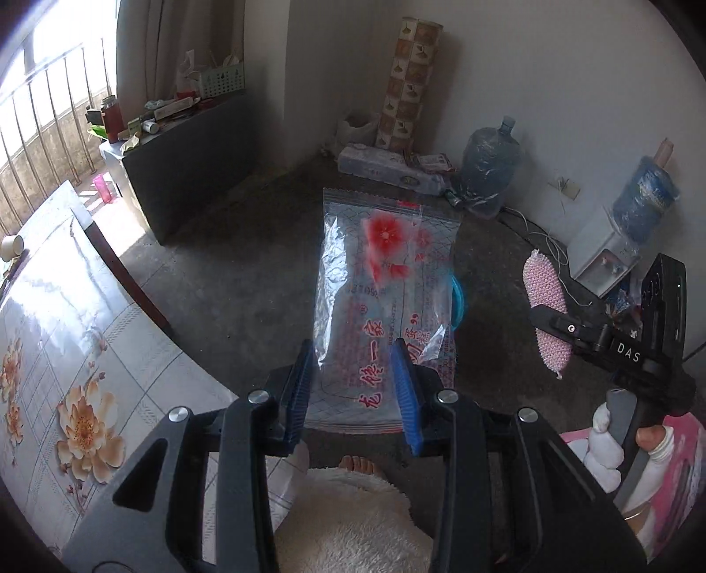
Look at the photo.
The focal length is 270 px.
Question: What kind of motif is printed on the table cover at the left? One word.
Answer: Floral

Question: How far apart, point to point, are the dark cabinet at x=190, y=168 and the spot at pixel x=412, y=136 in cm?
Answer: The distance is about 101.2 centimetres.

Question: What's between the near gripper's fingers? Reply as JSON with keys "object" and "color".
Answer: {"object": "plastic bag", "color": "clear with red print"}

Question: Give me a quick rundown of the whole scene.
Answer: It's a room with a dark floor, pale walls and a bright railing at the upper left. A table with a floral cover is on the left, and large water bottles and a tall roll are toward the back. Black gripper hardware is in the foreground, with a gloved hand at the right.

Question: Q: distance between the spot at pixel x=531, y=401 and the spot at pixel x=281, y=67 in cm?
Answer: About 149.9 centimetres.

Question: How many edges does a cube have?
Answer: 12 edges

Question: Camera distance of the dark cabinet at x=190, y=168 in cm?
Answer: I'd estimate 80.7 centimetres.

